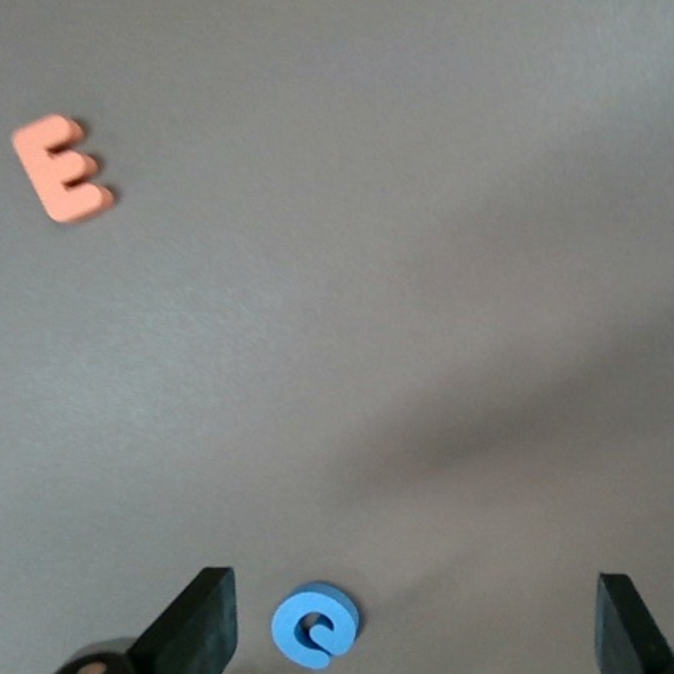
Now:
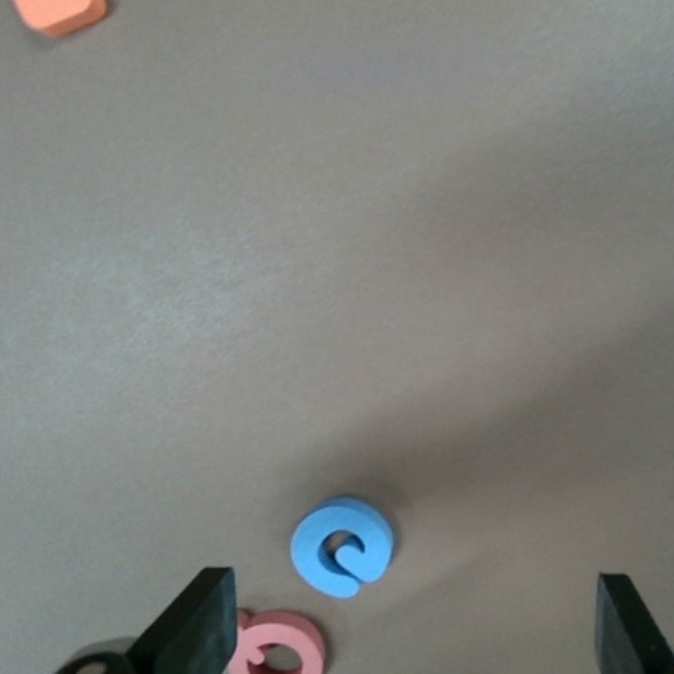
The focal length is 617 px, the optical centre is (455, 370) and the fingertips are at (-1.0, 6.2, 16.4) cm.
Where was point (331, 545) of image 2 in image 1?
[306, 623]
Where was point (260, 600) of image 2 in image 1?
[247, 670]
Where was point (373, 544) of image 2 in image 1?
[341, 623]
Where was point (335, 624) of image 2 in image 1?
out of view
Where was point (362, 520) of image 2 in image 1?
[331, 604]
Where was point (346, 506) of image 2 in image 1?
[318, 591]
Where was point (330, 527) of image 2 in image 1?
[304, 609]
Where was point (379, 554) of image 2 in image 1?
[346, 631]
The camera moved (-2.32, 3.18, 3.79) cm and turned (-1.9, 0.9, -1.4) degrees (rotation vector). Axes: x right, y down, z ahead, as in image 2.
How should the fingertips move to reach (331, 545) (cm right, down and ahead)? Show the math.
Same point in image 1: (306, 623)
Lens distortion: small
Without the rotation = (306, 623) rotated by (1.9, -0.9, 1.4) degrees = (292, 597)
Shift in y = 597 − 545 = 52 px
Pixels from centre = 597 − 370 = 227 px
Depth = (focal length × move down − pixels from centre × move ahead) / shift = (617 × 3.18 − 227 × 3.79) / 52 = (1962.06 − 860.33) / 52 = 1101.73 / 52 = 21.2 cm
Right of the camera = (x − centre x) × depth / focal length = (331 − 455) × 21.2 / 617 = -4.3 cm
Down from the camera = (y − centre y) × depth / focal length = (545 − 370) × 21.2 / 617 = 6.0 cm
Offset = (right, down, depth) − fingertips = (-4.3, 6.0, 21.2) − (-1.0, 6.2, 16.4) = (-3.3, -0.2, 4.8) cm
Between the fingers? no
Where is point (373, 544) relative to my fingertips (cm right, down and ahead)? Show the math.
Same point in image 1: (341, 623)
Lens distortion: small
Without the rotation = (341, 623) rotated by (1.9, -0.9, 1.4) degrees = (327, 597)
Shift in y = 597 − 544 = 53 px
Pixels from centre = 597 − 370 = 227 px
Depth = (focal length × move down − pixels from centre × move ahead) / shift = (617 × 3.18 − 227 × 3.79) / 53 = (1962.06 − 860.33) / 53 = 1101.73 / 53 = 20.8 cm
Right of the camera = (x − centre x) × depth / focal length = (373 − 455) × 20.8 / 617 = -2.8 cm
Down from the camera = (y − centre y) × depth / focal length = (544 − 370) × 20.8 / 617 = 5.9 cm
Offset = (right, down, depth) − fingertips = (-2.8, 5.9, 20.8) − (-1.0, 6.2, 16.4) = (-1.8, -0.3, 4.4) cm
Between the fingers? no
